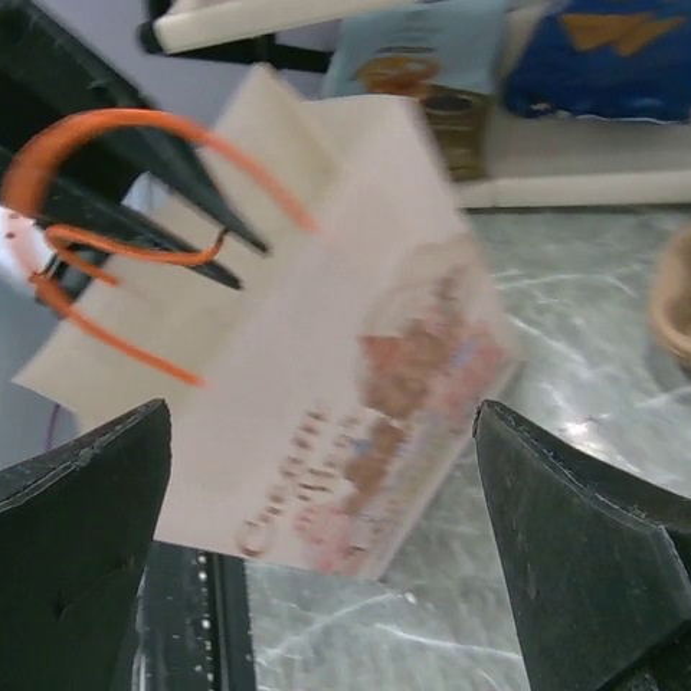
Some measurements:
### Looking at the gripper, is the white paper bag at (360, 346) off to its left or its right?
right

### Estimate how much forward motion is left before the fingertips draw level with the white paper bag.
9.6 cm

